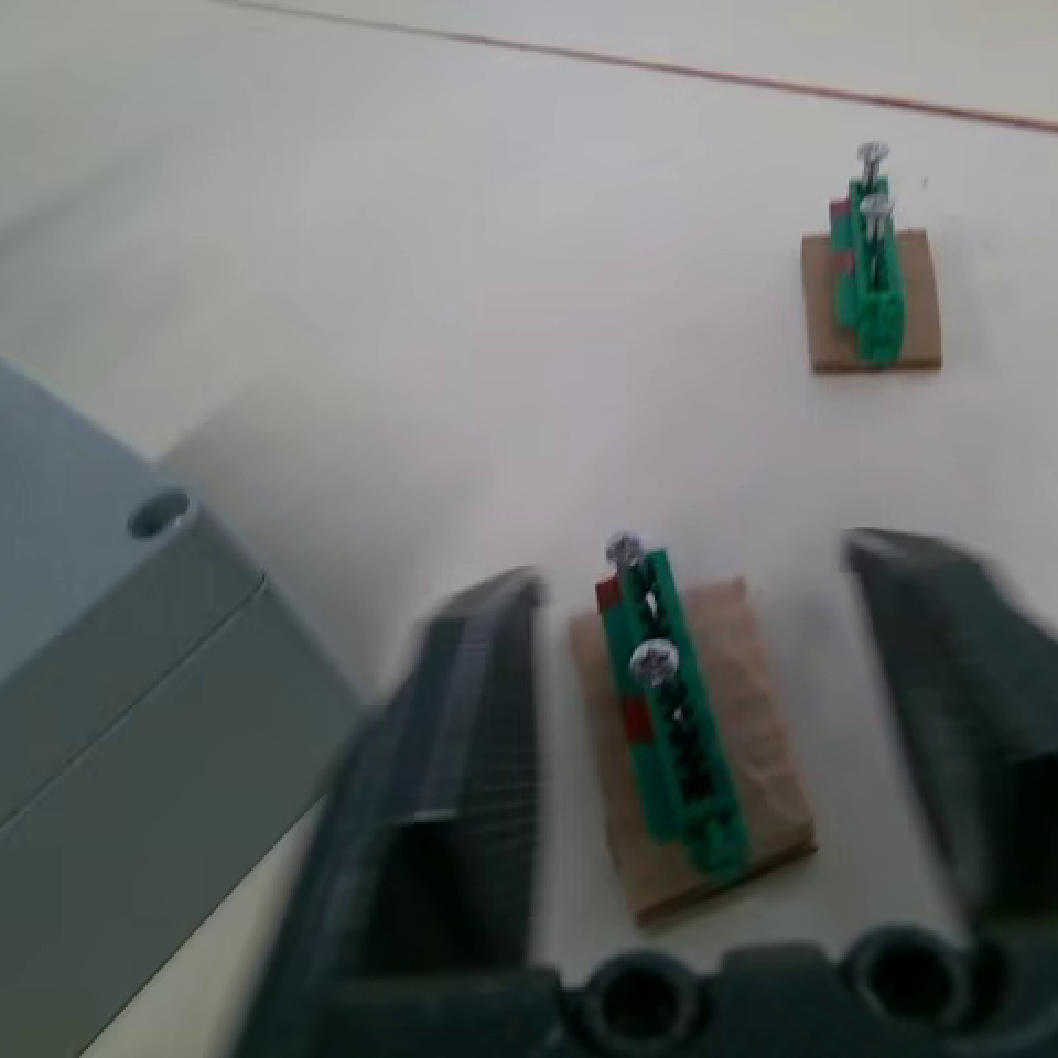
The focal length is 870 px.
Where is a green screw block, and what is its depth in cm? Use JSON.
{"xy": [677, 750], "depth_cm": 11.2}
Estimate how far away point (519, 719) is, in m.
0.083
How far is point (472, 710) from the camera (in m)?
0.071
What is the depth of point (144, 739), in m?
0.103
